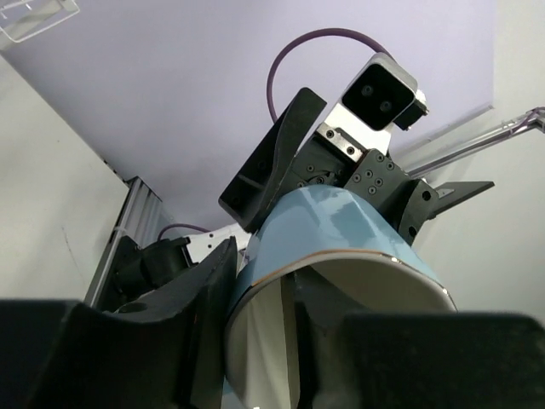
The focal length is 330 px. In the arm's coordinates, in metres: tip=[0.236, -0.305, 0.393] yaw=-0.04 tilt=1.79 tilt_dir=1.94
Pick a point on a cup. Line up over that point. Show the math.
Cup: pixel (341, 231)
Where the gripper would land: left of the image
Gap right in the image ≈ -0.005 m (measured parallel to the ground, though from here the point appears right of the landing spot)
Gap up in the image ≈ -0.027 m
Image right, in the arm's axes = (cos(yaw), sin(yaw)) = (cos(-0.04), sin(-0.04)) = (0.999, -0.040)
Image up, in the arm's axes = (-sin(yaw), cos(yaw)) = (0.040, 0.999)
Move = gap right × image right + gap up × image up = -0.005 × (0.999, -0.040) + (-0.027) × (0.040, 0.999) = (-0.006, -0.027) m
Goal = tip + move = (0.236, -0.305) + (-0.006, -0.027) = (0.230, -0.332) m
Length of the move = √((-0.006)² + (-0.027)²) = 0.028 m
Lined up already (within 0.02 m)? 0.028 ≥ 0.02, so no
